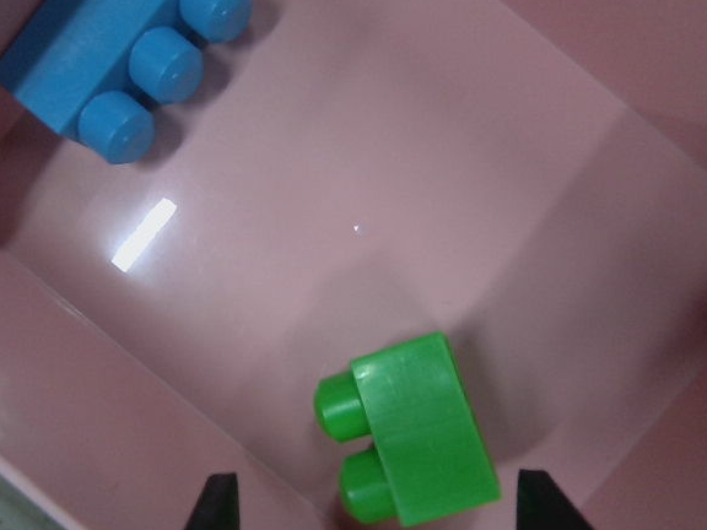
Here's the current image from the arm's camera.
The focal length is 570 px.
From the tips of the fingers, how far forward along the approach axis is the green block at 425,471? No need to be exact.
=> 53 millimeters
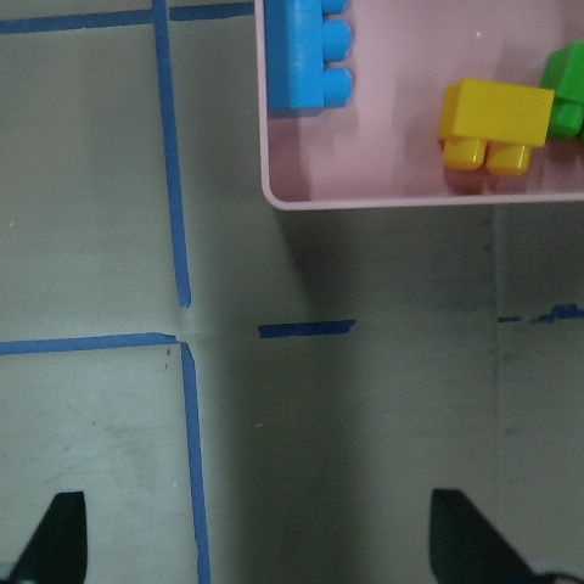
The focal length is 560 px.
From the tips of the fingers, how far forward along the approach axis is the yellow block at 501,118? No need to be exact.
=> 244 millimeters
